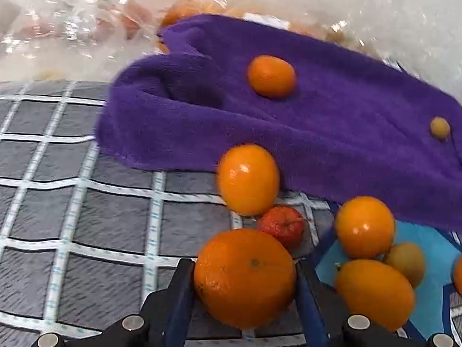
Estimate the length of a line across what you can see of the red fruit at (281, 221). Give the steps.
Real span: about 2.1 cm
Edges: (266, 212), (303, 236)
Apparent span = sqrt((303 - 266)^2 + (236 - 212)^2) = 44 px
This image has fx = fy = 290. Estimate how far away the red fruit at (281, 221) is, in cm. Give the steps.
Distance = focal length * real span / apparent span = 290 * 2.1 / 44 = 13.8 cm
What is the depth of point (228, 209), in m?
0.155
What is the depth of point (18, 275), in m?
0.102
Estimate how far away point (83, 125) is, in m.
0.171
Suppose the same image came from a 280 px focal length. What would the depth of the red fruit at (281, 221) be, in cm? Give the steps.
Distance = focal length * real span / apparent span = 280 * 2.1 / 44 = 13.4 cm
